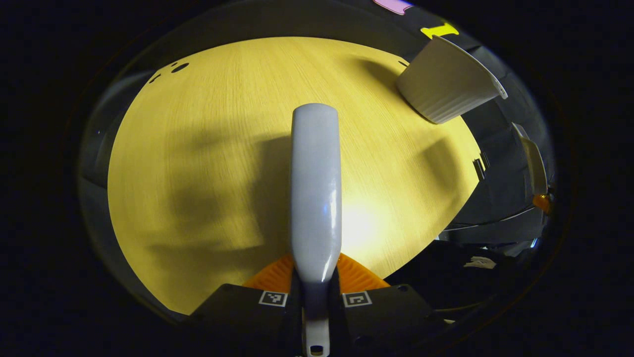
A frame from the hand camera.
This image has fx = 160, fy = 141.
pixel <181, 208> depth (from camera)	139 mm.
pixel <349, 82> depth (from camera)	248 mm.
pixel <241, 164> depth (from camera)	170 mm.
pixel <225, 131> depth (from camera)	170 mm.
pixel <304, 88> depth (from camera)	218 mm.
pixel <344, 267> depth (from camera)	100 mm.
